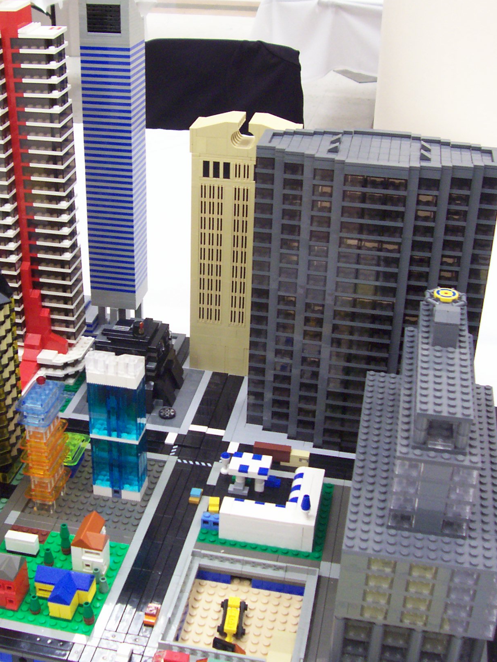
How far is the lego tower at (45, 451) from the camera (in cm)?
73.9
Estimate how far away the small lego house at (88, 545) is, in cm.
68.1
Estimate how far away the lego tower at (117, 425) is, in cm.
74.4
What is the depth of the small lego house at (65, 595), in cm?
64.4
